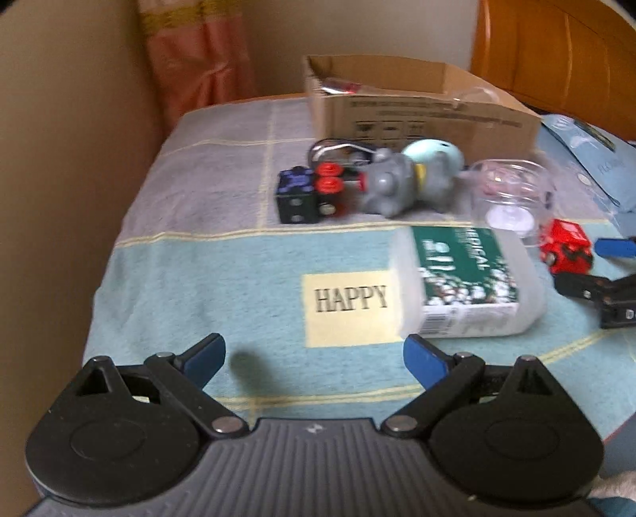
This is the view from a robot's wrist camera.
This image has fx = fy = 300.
Between point <136, 317> and point <269, 192>, which is further from where the shot was taken? Answer: point <269, 192>
What's the distance to the cardboard box at <417, 107> from the camera position? Answer: around 8.6 inches
Let me know the depth of point <271, 385>. Answer: around 5.6 inches
Which one is closer up, point <334, 21> or point <471, 167>? Answer: point <471, 167>
How far does point <493, 484> lie from the point of view of this shot? Answer: around 1.4 inches
